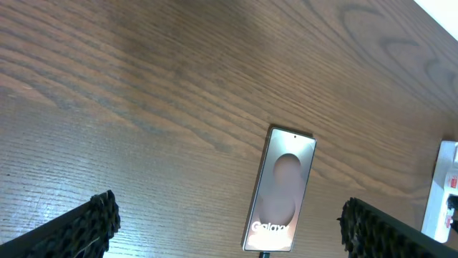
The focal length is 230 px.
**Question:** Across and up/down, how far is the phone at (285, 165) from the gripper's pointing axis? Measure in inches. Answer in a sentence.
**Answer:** The alignment correction needed for the phone at (285, 165) in gripper coordinates is 2.9 inches to the right and 4.2 inches down.

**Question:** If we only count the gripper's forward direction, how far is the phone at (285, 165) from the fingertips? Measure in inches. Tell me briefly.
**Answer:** Around 7.3 inches to go.

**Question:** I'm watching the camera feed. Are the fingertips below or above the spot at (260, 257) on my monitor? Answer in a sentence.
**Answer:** The fingertips appear above the spot at (260, 257) in the frame.

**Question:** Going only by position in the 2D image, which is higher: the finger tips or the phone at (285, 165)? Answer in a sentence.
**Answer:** In the 2D image, the phone at (285, 165) appears higher than the finger tips.

